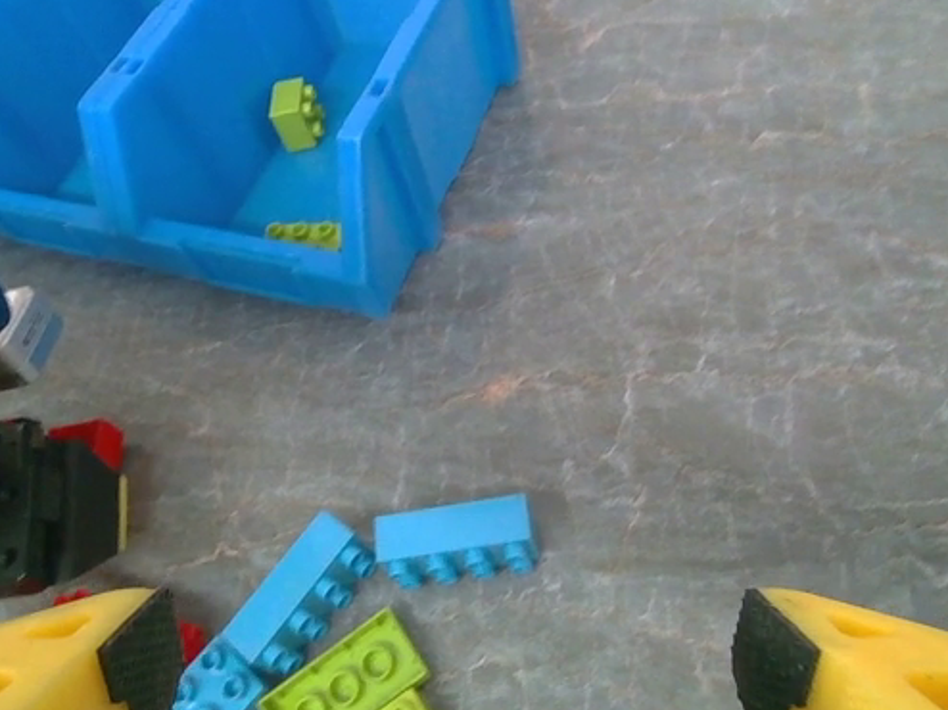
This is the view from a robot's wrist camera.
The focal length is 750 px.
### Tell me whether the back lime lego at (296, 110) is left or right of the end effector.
Left

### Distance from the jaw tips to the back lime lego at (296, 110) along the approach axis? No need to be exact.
0.40 m

